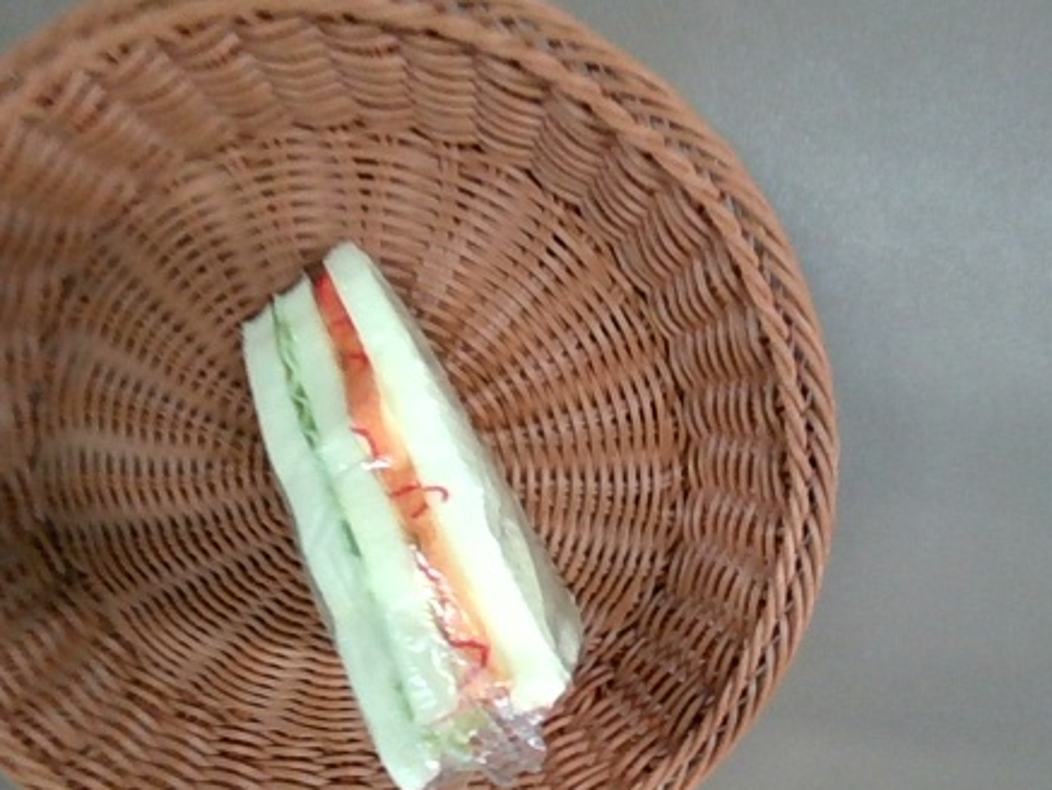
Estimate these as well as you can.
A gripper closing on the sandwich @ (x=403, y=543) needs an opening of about 0.057 m.
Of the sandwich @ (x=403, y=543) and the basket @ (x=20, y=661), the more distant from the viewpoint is the basket.
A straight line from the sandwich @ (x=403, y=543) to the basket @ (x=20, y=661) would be 0.158 m long.
